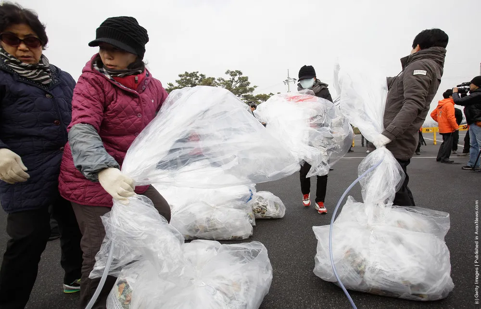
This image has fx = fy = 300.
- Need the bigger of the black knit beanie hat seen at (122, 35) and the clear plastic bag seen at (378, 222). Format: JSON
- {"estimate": "clear plastic bag"}
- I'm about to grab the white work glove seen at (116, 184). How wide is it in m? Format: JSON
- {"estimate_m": 0.1}
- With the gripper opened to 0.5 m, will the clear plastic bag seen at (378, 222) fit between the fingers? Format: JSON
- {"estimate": false}
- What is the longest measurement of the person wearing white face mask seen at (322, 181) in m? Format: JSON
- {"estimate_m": 1.6}
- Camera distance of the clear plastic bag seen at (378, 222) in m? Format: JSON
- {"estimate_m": 1.9}
